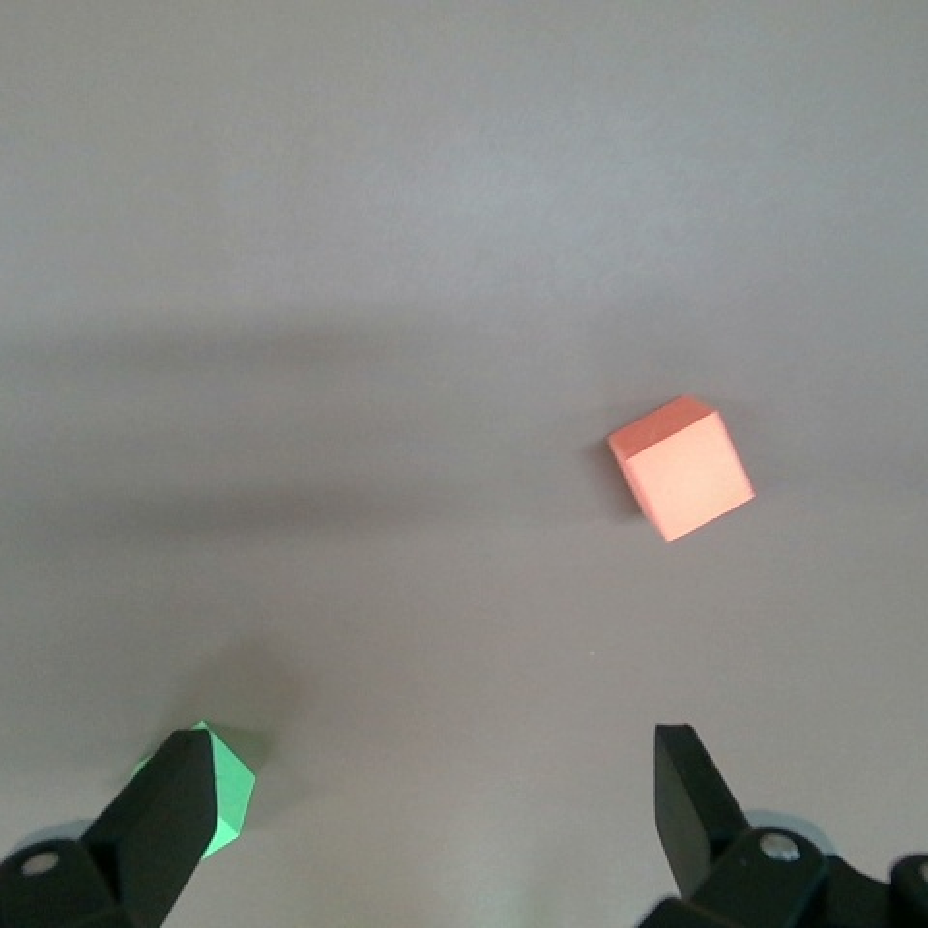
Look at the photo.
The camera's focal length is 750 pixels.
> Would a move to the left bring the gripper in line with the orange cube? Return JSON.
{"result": false}
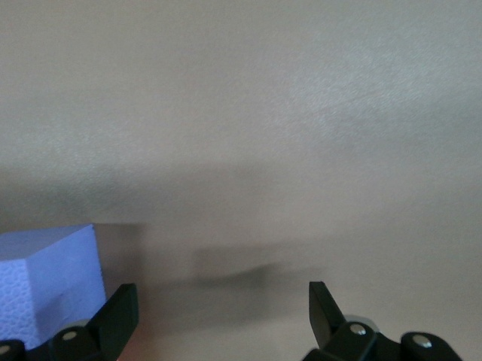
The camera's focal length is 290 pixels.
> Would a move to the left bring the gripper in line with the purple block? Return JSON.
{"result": true}
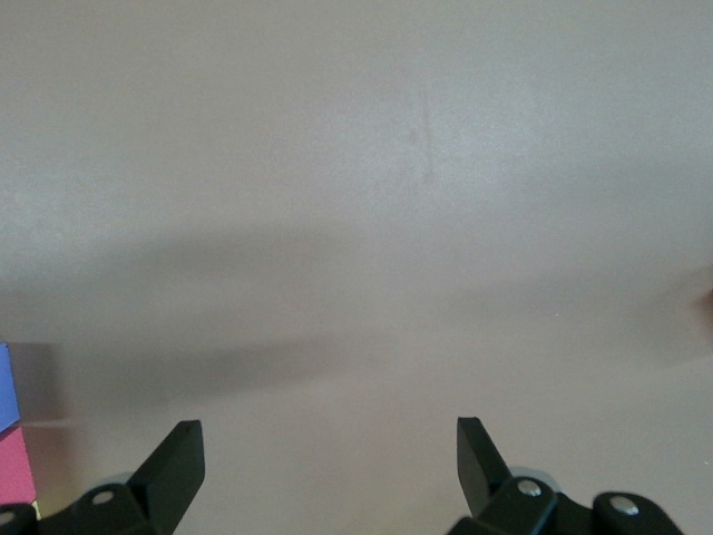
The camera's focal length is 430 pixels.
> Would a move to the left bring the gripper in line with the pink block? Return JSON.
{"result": true}
